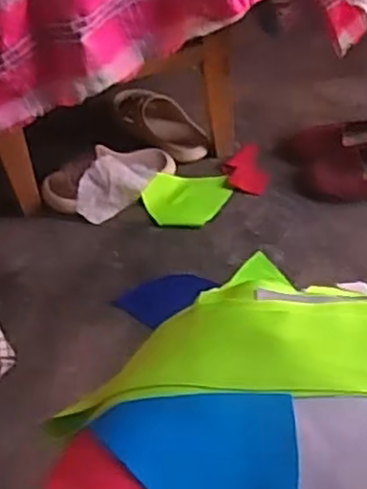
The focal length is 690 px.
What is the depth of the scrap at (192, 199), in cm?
122.4
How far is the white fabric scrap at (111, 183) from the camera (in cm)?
121.0
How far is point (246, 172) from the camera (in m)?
1.25
